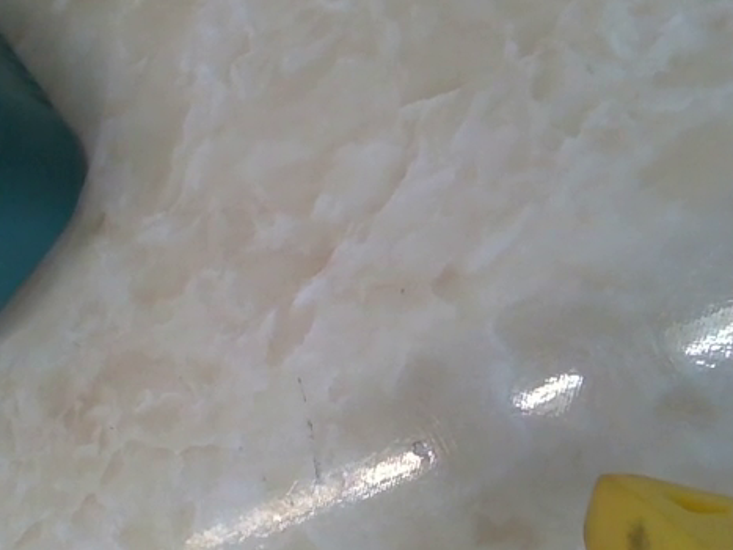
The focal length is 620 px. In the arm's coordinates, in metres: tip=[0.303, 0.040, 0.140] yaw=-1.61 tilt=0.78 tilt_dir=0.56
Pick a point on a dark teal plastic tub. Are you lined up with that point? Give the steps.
Dark teal plastic tub: pixel (2, 189)
Where the gripper would land if it went straight down: (469, 435)
Gap right in the picture ≈ -0.166 m
Gap up in the picture ≈ 0.095 m
Picture right, in the arm's axes = (cos(yaw), sin(yaw)) = (cos(-1.61), sin(-1.61)) = (-0.039, -0.999)
Picture up, in the arm's axes = (-sin(yaw), cos(yaw)) = (0.999, -0.039)
Move = gap right · picture right + gap up · picture up = -0.166 · (-0.039, -0.999) + 0.095 · (0.999, -0.039) = (0.101, 0.162) m
Target = tip + move = (0.303, 0.040) + (0.101, 0.162) = (0.404, 0.202) m
Distance to move = √(0.101² + 0.162²) = 0.191 m
Lined up (within 0.02 m)? 0.191 ≥ 0.02, so no
